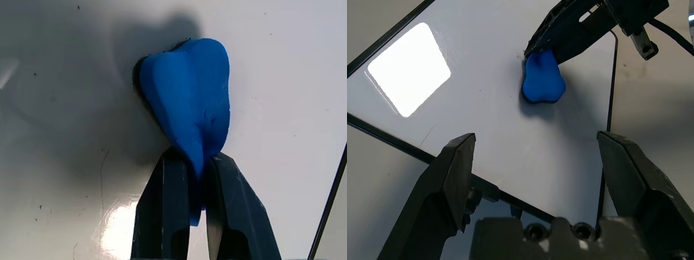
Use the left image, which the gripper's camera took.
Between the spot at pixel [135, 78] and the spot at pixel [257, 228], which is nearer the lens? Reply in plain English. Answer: That's the spot at pixel [257, 228].
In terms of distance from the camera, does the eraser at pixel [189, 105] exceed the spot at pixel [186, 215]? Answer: Yes
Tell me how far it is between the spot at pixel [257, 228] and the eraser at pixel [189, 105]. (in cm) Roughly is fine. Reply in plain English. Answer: It's about 5 cm.
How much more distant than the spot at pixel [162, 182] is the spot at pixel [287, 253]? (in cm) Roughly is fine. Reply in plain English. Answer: 9 cm.
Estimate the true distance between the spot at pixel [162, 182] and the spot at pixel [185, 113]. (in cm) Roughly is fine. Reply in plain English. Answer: Around 3 cm, point to point.
